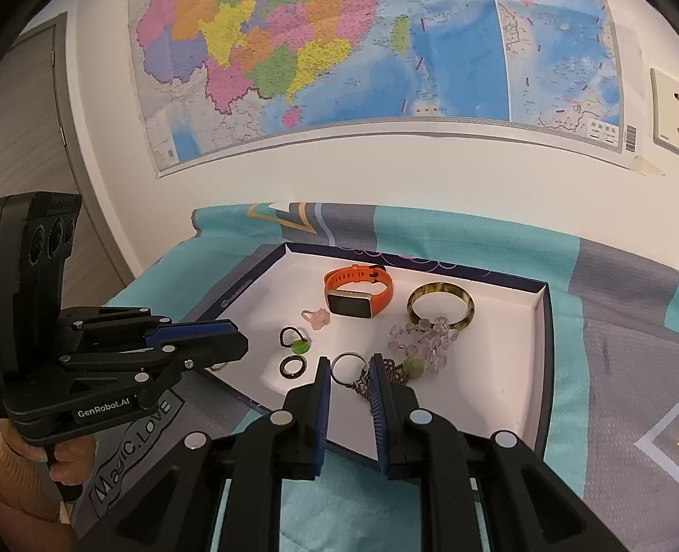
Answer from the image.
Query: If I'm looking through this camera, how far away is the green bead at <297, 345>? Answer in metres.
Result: 0.229 metres
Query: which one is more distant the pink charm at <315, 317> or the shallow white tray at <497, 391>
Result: the pink charm
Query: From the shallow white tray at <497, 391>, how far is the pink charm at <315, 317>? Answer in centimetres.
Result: 16.6 centimetres
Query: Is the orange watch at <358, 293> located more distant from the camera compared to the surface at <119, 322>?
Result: yes
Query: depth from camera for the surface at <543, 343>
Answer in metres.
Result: 0.171 metres
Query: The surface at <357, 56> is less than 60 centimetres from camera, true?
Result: yes
